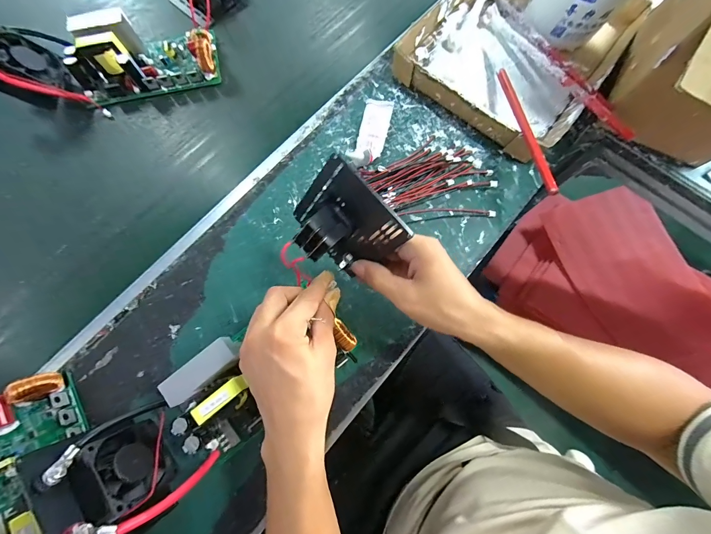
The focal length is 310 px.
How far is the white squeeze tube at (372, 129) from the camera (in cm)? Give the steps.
Opposite edges: (384, 100), (357, 168)
True size ≈ 9.2 cm
Size in pixels = √((384 - 357)² + (168 - 100)²) = 73 px
Distance = focal length × true size / size in pixels = 310 × 9.2 / 73 = 39.1 cm
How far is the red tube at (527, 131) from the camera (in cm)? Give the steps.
Opposite edges: (499, 70), (555, 194)
True size ≈ 15.9 cm
Size in pixels = √((555 - 499)² + (194 - 70)²) = 136 px
Distance = focal length × true size / size in pixels = 310 × 15.9 / 136 = 36.2 cm
